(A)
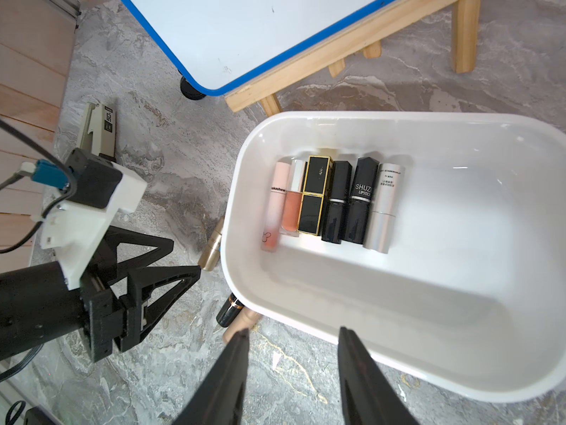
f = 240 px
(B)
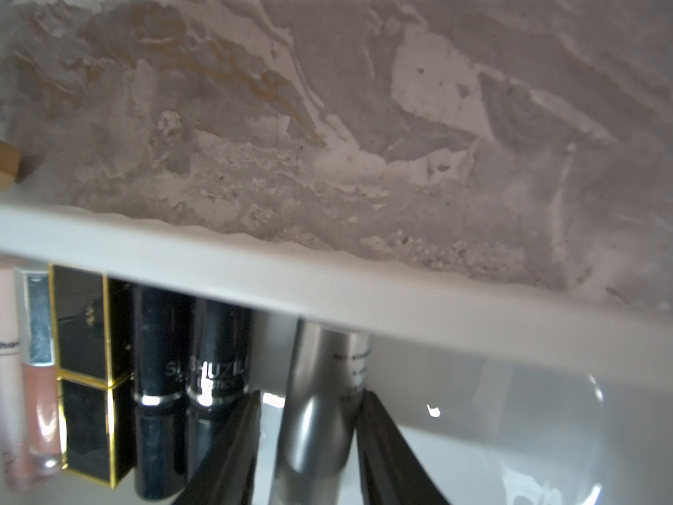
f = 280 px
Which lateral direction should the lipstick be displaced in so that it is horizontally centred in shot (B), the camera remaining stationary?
Right

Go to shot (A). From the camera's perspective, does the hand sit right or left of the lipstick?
Left

